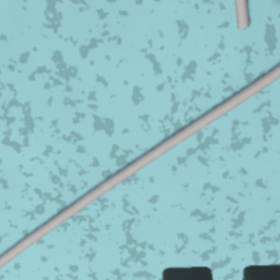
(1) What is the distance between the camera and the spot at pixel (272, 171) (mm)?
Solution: 239 millimeters
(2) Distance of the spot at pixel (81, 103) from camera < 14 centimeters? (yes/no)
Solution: no
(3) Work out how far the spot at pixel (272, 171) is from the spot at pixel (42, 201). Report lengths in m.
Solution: 0.102 meters
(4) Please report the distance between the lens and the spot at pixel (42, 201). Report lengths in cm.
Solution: 24.9 centimeters
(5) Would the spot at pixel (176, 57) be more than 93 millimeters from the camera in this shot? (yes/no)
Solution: yes
